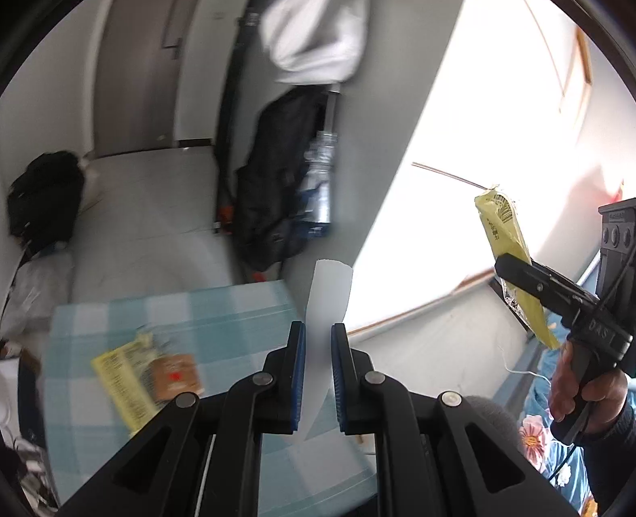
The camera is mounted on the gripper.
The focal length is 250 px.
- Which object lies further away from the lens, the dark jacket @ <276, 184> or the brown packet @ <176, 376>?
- the dark jacket
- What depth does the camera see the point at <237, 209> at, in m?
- 0.527 meters
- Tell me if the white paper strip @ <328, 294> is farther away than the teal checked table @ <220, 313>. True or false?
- false
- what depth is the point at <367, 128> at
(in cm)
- 38.8 centimeters
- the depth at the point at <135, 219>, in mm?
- 1002 millimeters
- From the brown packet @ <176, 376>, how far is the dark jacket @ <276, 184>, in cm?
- 38.0 centimeters
